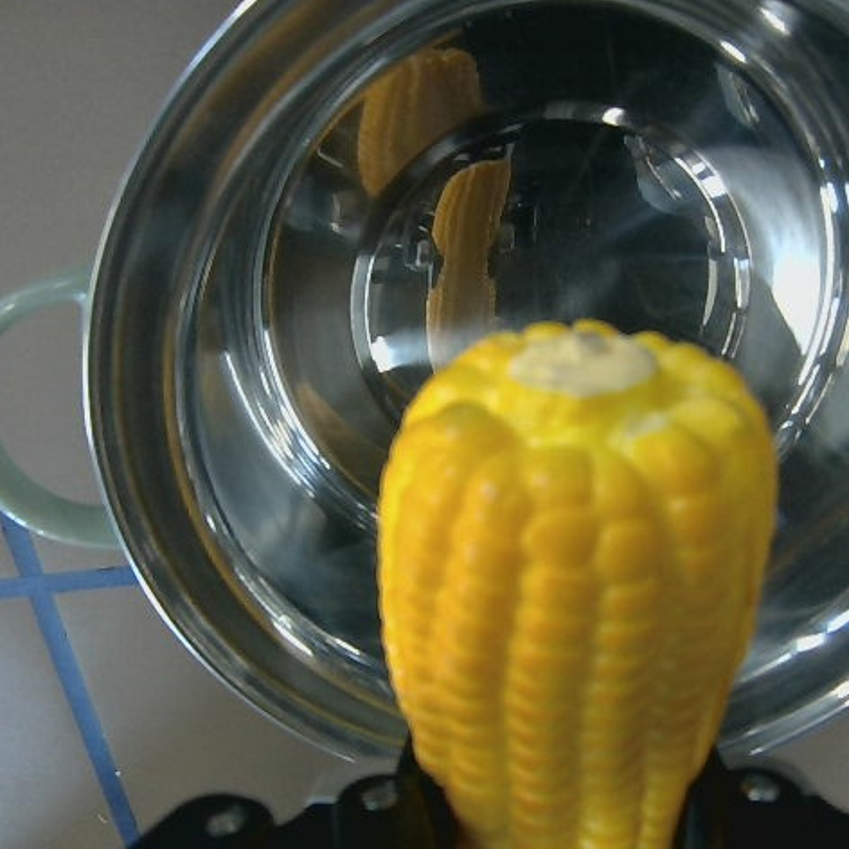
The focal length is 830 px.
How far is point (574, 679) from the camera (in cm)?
10.0
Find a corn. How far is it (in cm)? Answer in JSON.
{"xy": [576, 493], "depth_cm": 9.2}
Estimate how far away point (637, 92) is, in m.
0.253
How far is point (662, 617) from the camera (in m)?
0.098
